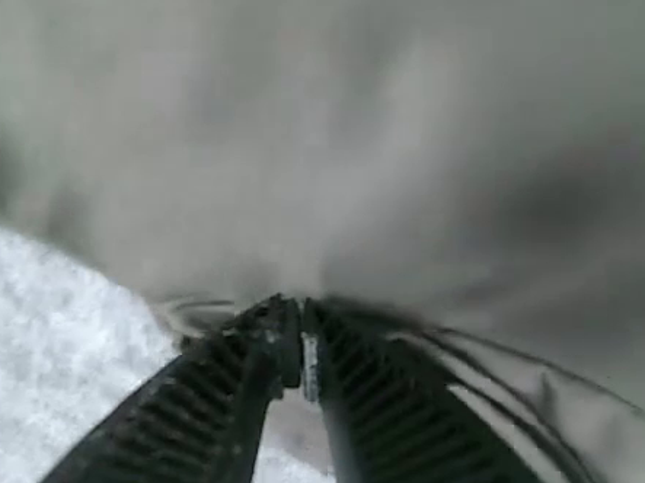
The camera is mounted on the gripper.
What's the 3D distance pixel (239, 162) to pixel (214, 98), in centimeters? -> 1.3 cm
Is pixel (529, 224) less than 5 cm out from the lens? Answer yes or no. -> No
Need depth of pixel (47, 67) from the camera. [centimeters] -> 12.4 cm
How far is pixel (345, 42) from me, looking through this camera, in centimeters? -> 11.4 cm
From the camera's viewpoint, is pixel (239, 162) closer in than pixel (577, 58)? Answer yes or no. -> No
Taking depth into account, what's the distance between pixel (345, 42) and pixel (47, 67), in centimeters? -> 5.6 cm
